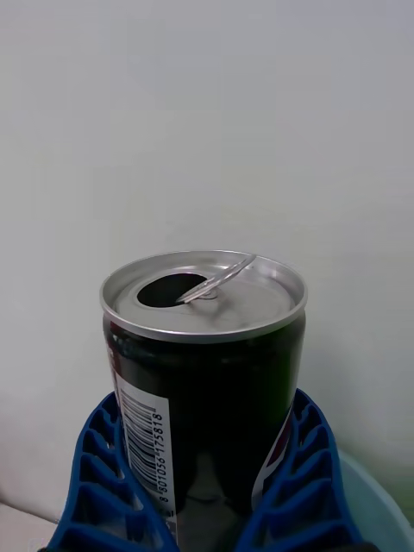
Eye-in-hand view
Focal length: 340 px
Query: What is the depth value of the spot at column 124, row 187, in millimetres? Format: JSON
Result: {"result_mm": 192}
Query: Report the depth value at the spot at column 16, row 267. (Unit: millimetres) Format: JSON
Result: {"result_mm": 249}
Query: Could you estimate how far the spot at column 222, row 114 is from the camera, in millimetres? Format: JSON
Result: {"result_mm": 159}
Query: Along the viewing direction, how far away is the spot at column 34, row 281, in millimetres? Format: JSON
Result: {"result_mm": 248}
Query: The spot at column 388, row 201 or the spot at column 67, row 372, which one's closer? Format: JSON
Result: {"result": "spot at column 388, row 201"}
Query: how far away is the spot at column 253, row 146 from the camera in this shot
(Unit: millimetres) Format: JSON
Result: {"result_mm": 160}
